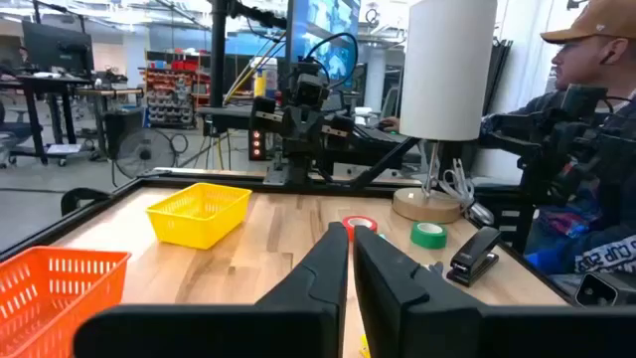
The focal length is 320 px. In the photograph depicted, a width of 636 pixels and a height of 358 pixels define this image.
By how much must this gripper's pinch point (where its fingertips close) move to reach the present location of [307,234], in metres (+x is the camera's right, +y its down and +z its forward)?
(-0.032, 0.068, 0.430)

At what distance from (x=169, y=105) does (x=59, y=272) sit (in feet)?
11.846

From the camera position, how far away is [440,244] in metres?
0.524

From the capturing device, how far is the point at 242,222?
22.19 inches

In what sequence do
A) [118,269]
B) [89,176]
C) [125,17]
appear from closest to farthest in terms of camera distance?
1. [118,269]
2. [89,176]
3. [125,17]

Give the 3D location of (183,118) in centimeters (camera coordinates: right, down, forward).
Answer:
(-154.4, -71.1, 360.2)

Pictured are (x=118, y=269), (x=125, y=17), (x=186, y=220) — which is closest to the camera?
(x=118, y=269)

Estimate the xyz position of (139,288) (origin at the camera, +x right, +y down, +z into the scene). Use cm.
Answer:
(-21.8, 12.8, 38.4)

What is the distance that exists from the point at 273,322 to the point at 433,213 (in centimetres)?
61.6

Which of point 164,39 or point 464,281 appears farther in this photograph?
point 164,39

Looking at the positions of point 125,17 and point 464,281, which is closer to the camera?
point 464,281

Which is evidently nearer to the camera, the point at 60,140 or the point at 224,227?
the point at 224,227

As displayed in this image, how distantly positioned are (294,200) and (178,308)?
627 millimetres

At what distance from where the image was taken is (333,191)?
2.367 ft

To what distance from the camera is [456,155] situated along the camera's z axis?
66.4 cm

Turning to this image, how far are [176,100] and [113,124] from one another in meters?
0.778

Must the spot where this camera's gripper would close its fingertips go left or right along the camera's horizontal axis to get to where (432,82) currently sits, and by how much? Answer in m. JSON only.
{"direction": "right", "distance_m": 0.186}

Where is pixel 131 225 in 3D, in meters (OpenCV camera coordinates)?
(-0.313, 0.071, 0.530)

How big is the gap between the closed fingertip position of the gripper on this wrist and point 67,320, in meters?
0.289

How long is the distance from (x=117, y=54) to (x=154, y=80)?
27.18 inches

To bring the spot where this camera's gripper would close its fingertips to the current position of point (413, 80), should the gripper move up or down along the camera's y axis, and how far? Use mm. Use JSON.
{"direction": "up", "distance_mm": 205}

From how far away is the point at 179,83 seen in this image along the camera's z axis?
3.506m

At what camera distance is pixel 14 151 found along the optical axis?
290.9cm

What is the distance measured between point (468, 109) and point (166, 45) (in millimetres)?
4066

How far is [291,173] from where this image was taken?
29.21 inches

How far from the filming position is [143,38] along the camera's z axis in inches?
144.94

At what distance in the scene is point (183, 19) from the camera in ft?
11.881
